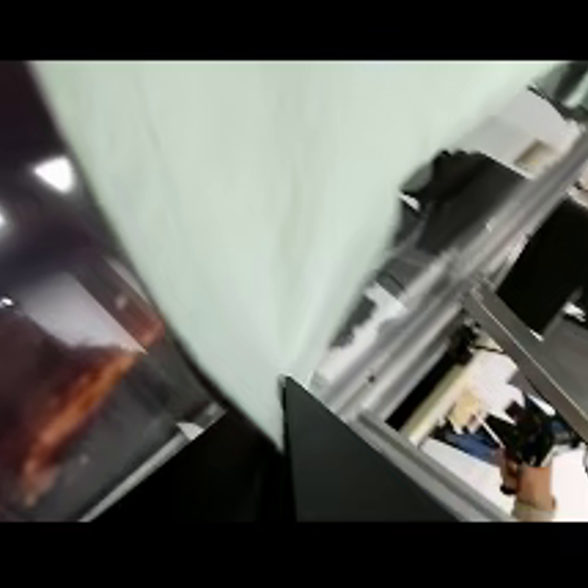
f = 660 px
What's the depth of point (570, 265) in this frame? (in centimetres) 67.1 centimetres
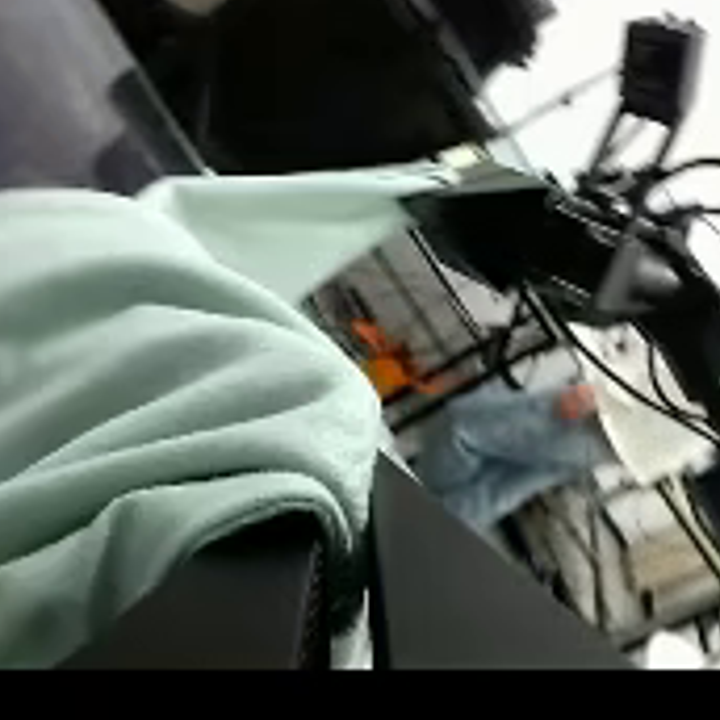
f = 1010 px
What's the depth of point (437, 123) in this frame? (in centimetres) 166.9 centimetres
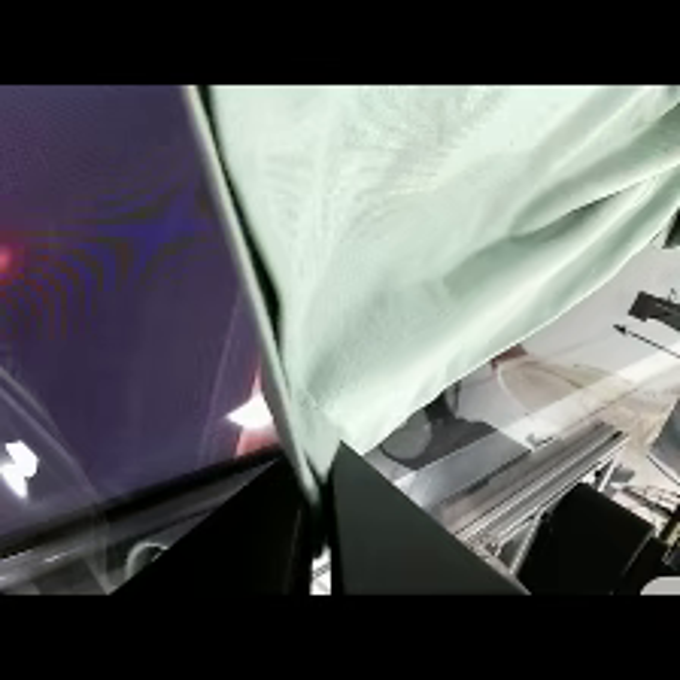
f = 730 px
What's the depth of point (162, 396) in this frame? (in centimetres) 21.6 centimetres
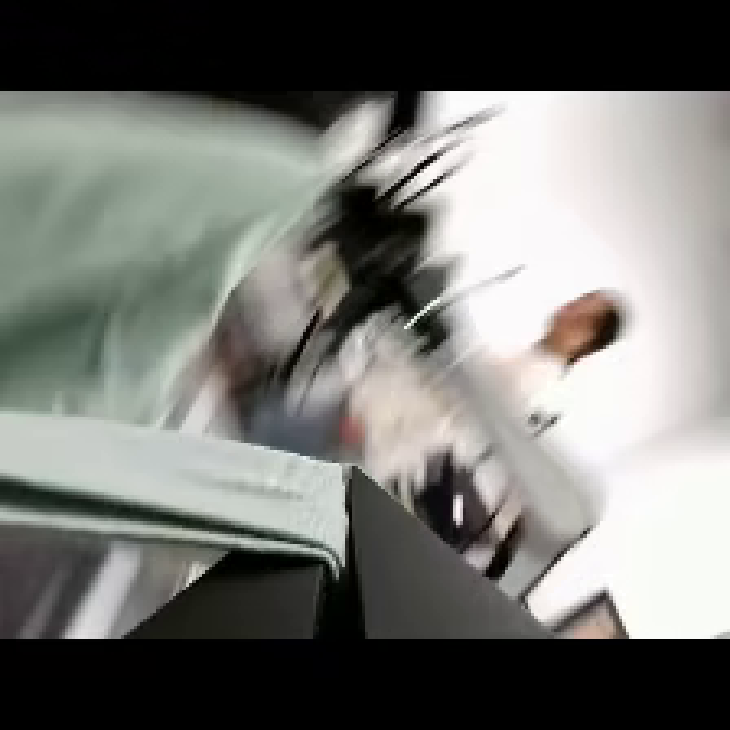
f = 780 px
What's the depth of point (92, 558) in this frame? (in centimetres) 67.5 centimetres
